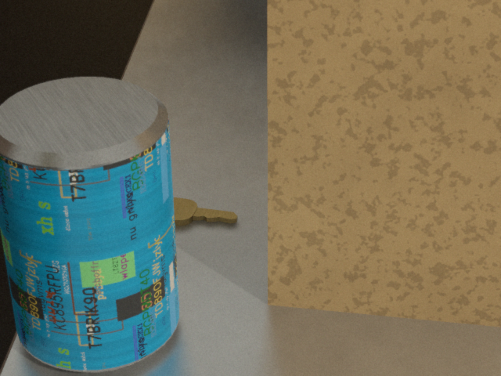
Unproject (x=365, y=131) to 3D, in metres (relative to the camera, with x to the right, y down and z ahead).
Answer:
(0.048, -0.024, 0.447)

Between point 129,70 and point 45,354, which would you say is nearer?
point 45,354

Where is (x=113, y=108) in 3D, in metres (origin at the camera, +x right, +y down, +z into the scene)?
(-0.056, -0.032, 0.437)

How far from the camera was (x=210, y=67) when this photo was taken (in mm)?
723

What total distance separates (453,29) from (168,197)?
0.440ft

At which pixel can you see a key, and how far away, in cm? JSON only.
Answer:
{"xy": [192, 212], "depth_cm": 56.5}

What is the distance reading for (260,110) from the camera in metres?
0.67

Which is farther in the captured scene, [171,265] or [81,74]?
[81,74]

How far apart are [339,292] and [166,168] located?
109mm

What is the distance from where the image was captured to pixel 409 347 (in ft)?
1.57

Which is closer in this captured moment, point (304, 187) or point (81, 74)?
point (304, 187)

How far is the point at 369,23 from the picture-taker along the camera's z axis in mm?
422

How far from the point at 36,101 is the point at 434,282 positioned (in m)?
0.19

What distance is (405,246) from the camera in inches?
18.67

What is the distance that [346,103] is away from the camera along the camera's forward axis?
442 millimetres

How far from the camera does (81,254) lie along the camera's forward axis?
42.7 cm

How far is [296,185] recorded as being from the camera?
0.47 m

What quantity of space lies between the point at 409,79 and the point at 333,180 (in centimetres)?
5.8
